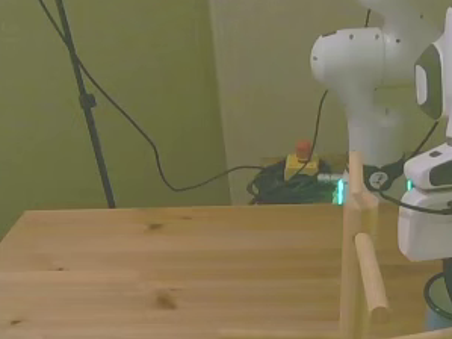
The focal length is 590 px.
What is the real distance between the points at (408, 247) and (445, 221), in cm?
4.6
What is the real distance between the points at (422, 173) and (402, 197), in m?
0.049
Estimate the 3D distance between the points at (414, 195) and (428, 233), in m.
0.045
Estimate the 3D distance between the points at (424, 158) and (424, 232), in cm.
7.9
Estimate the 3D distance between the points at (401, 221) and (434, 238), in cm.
3.9
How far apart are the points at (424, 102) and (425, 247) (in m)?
0.160
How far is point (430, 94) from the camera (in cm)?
63.3
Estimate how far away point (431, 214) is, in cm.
61.8
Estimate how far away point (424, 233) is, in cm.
62.1
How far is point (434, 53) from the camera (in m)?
0.628
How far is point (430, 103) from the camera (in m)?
0.638
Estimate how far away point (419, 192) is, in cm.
60.4
